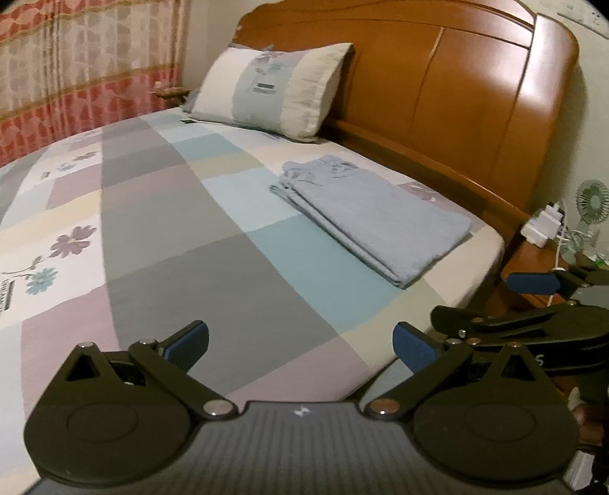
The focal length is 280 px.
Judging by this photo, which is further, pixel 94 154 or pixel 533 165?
pixel 94 154

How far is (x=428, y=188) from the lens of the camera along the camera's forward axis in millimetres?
670

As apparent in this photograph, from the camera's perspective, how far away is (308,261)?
0.42 metres

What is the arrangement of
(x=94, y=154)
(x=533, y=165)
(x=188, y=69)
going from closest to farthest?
(x=533, y=165), (x=94, y=154), (x=188, y=69)

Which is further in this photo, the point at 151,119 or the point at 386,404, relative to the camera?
the point at 151,119

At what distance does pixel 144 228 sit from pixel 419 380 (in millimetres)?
496

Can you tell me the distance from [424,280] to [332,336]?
0.588 feet

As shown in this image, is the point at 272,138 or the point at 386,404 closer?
the point at 386,404

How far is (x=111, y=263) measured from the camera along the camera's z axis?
373 mm

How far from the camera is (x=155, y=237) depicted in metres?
0.43

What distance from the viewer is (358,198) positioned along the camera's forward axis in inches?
20.34

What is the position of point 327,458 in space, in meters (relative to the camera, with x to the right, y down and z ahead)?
(0.005, 0.039, 0.044)

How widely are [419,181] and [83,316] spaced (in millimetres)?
784

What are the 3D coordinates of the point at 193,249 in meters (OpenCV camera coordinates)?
(-0.169, -0.010, 0.414)

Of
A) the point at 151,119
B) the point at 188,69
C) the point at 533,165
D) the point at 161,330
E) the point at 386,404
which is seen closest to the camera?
the point at 386,404

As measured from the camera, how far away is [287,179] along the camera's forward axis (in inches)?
21.61

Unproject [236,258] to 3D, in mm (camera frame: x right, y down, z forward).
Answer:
(-98, 3, 409)

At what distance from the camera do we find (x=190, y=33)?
175.3cm

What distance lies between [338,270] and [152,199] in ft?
1.32

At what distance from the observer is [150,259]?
38.7cm

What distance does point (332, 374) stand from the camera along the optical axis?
0.934 feet

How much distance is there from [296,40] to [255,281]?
1.10m

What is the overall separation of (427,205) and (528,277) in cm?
37.2
